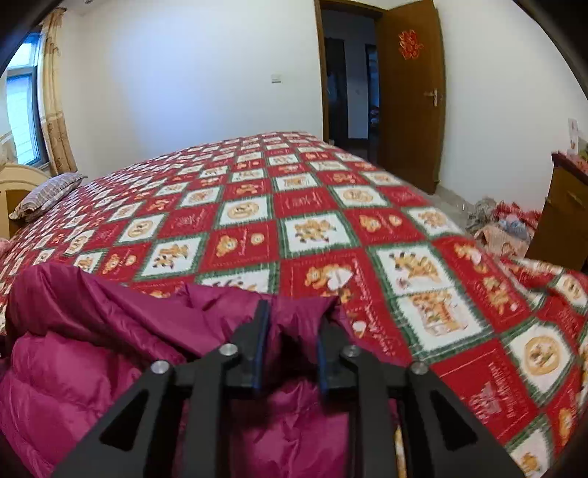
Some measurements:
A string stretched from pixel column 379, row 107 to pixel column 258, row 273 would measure 2.63 metres.
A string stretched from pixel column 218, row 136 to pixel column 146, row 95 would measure 0.83 metres.
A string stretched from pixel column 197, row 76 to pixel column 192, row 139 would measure 0.60 metres.
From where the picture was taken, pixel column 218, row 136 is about 1.76 metres away.
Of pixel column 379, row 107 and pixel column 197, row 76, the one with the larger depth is pixel column 379, row 107.
